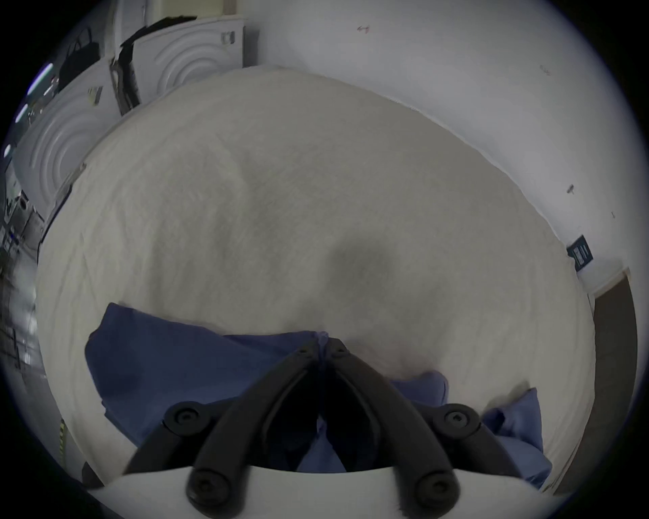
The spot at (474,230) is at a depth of 0.235 m.
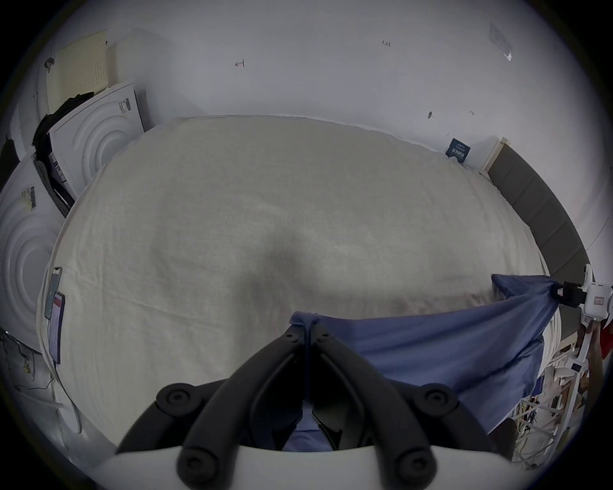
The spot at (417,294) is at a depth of 0.247 m.
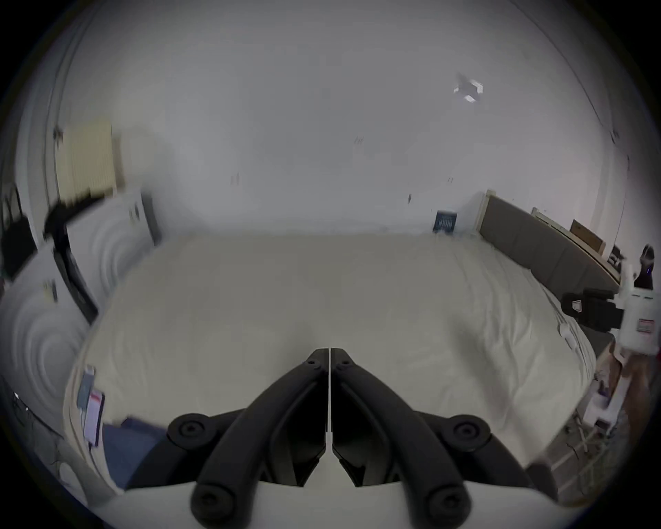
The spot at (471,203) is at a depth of 1.074 m.
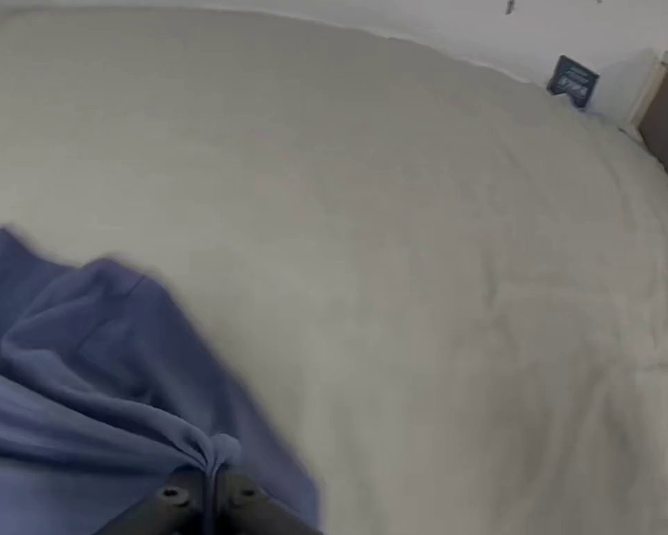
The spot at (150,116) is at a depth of 0.349 m.
